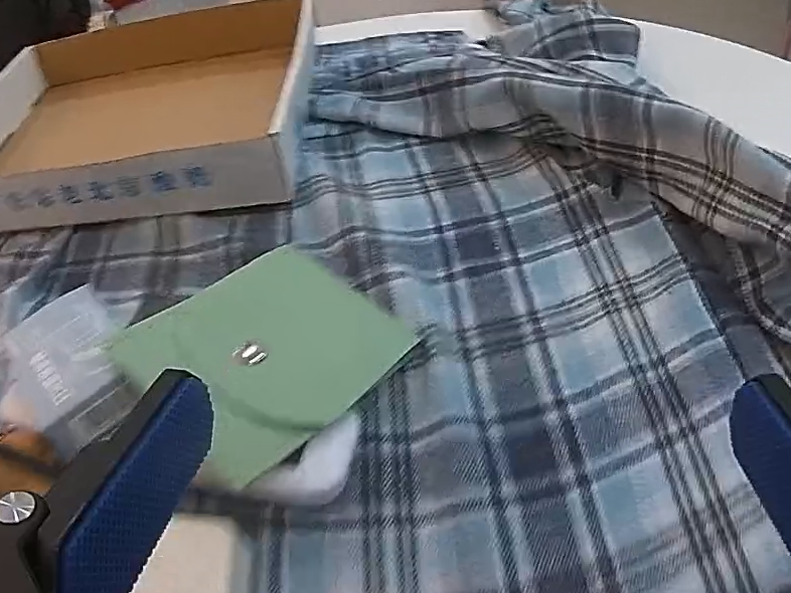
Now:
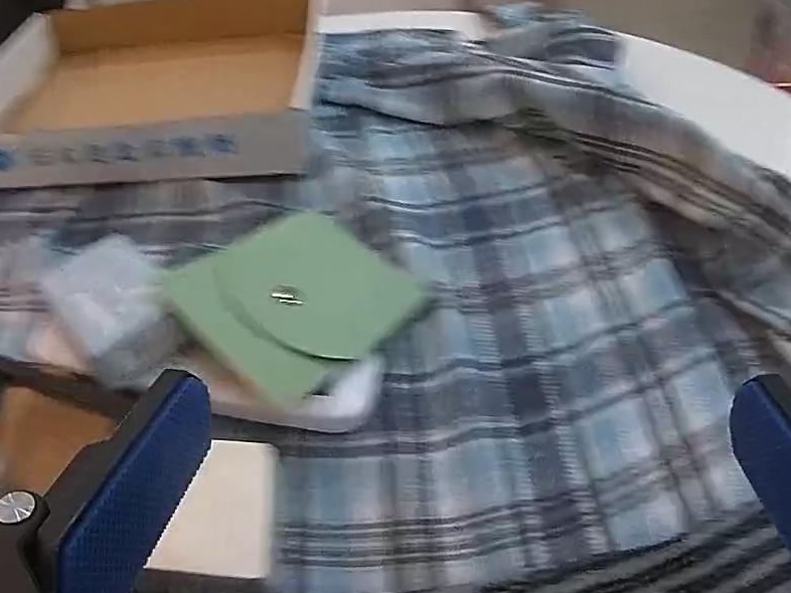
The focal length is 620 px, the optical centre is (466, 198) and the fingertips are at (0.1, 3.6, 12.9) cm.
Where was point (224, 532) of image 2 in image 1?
out of view
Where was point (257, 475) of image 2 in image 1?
[220, 557]
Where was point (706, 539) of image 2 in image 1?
out of view
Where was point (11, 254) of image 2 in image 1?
out of view
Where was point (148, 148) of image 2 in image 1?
[125, 185]
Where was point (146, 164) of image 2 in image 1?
[124, 202]
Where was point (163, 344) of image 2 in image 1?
[121, 409]
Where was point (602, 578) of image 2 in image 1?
out of view
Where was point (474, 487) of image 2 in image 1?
[466, 568]
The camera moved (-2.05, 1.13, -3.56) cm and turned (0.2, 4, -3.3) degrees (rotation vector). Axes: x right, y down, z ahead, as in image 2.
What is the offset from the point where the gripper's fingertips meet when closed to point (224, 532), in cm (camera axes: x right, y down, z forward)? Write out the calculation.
Same point in image 1: out of view, so can't triangulate
Depth ≈ 15.8 cm
Right of the camera ≈ -7.4 cm
Down from the camera ≈ 10.2 cm
Offset = (right, down, depth) - fingertips = (-7.4, 10.2, 15.8) - (0.1, 3.6, 12.9) = (-7.5, 6.6, 2.9) cm
Between the fingers? no
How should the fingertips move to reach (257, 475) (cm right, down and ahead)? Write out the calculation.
Same point in image 1: (220, 557)
Lens distortion: too large to triangulate
Depth ≈ 17.5 cm
Right of the camera ≈ -6.7 cm
Down from the camera ≈ 8.8 cm
Offset = (right, down, depth) - fingertips = (-6.7, 8.8, 17.5) - (0.1, 3.6, 12.9) = (-6.8, 5.2, 4.6) cm
Between the fingers? no
